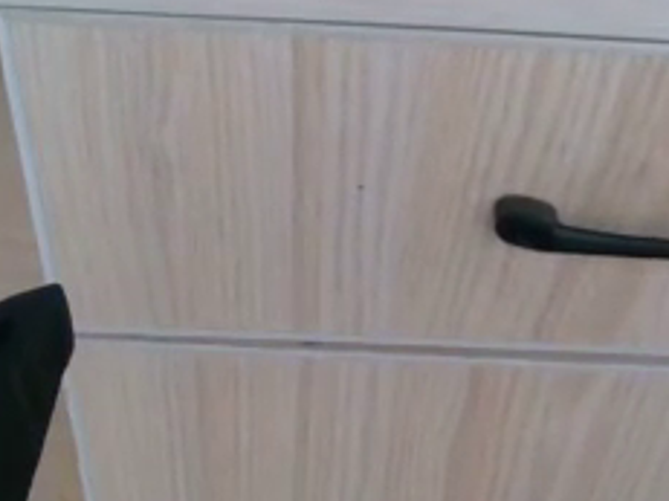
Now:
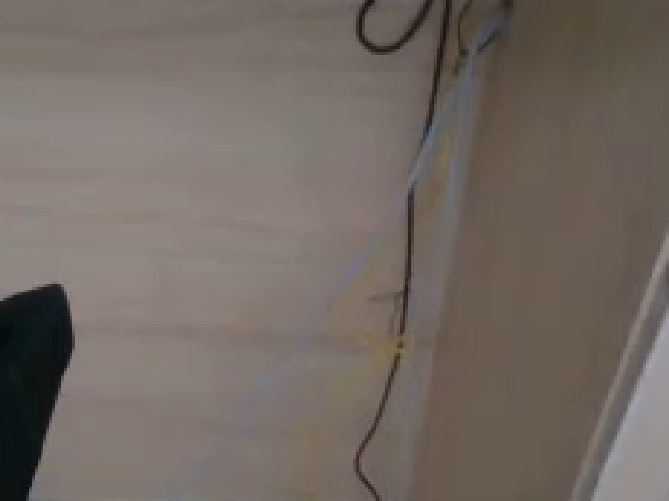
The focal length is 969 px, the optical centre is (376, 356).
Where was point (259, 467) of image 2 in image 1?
[68, 488]
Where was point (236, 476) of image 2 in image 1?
[47, 497]
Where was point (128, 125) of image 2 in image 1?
out of view
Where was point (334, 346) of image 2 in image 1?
hidden
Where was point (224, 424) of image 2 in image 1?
hidden
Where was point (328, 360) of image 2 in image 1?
hidden
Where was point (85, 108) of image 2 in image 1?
out of view
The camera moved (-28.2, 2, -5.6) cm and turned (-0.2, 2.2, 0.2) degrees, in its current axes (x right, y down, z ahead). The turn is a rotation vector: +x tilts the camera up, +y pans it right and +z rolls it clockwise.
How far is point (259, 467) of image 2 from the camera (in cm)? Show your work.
Same point in image 1: (68, 488)
Lens distortion: small
With the camera's turn undone = (68, 488) rotated by (0.2, -2.2, -0.2) degrees = (27, 487)
Disparity in x = 27 - 259 = -232 px
Pixels from centre = 27 - 376 = -349 px
Depth = (focal length · move right - pixels from centre · move ahead) / disparity = (969 · (-28.2) - (-349) · (-5.6)) / (-232) = (-27325.8 - 1954.4) / (-232) = -29280.2 / (-232) = 126.2 cm
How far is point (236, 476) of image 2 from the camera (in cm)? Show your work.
Same point in image 1: (47, 497)
Lens distortion: small
With the camera's turn undone = (47, 497) rotated by (0.2, -2.2, -0.2) degrees = (6, 497)
Disparity in x = 6 - 236 = -230 px
Pixels from centre = 6 - 376 = -370 px
Depth = (focal length · move right - pixels from centre · move ahead) / disparity = (969 · (-28.2) - (-370) · (-5.6)) / (-230) = (-27325.8 - 2072) / (-230) = -29397.8 / (-230) = 127.8 cm
